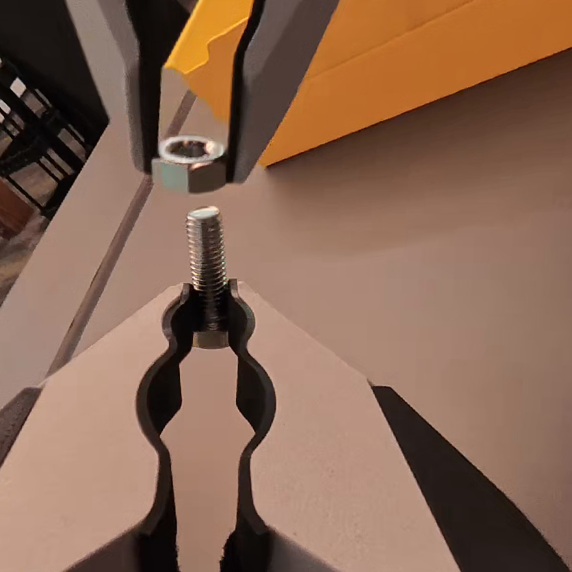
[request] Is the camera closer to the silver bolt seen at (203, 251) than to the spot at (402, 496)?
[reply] nope
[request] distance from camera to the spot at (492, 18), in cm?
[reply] ~30.7 cm
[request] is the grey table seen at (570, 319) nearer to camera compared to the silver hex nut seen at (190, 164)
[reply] nope
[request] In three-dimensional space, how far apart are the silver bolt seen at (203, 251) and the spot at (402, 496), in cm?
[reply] ~7.6 cm
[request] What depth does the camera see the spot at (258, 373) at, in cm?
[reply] ~9.8 cm
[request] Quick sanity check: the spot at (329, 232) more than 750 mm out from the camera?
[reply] nope
